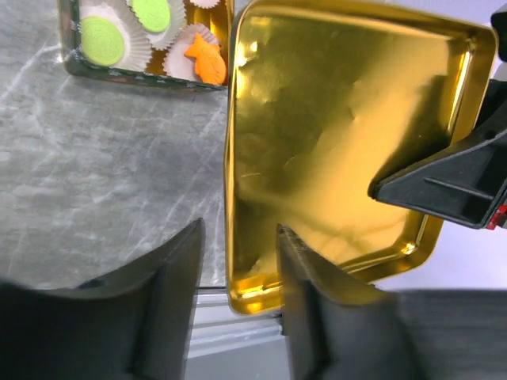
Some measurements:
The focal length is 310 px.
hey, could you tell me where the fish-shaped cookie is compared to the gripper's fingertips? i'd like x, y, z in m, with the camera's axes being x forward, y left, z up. (0.217, 0.044, 0.168)
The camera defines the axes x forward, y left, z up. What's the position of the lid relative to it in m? (0.178, -0.057, 0.058)
